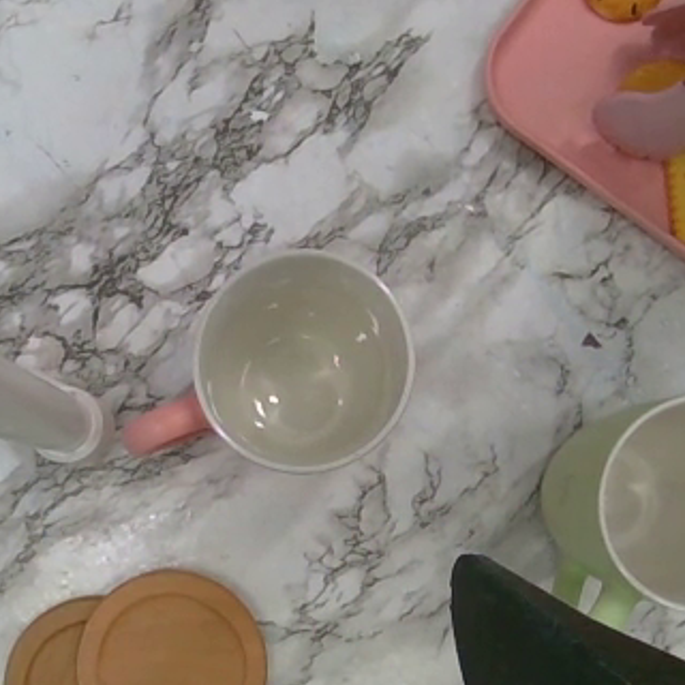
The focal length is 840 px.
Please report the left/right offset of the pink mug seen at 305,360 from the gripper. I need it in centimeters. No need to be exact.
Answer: right by 4
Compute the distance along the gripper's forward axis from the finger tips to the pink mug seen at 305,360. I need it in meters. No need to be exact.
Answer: 0.22
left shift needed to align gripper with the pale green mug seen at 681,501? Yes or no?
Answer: No.
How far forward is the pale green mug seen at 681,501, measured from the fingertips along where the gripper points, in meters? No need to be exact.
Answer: 0.15
